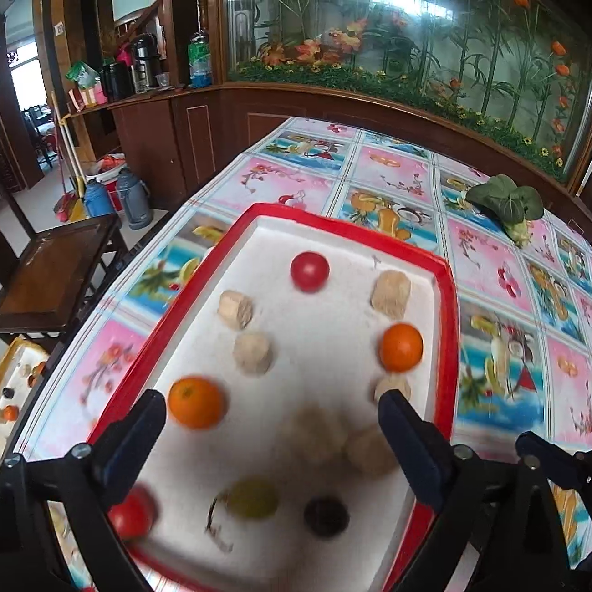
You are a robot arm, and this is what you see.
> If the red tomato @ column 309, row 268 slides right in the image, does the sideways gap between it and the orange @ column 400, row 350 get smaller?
yes
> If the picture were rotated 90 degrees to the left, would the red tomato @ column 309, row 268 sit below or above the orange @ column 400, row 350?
below
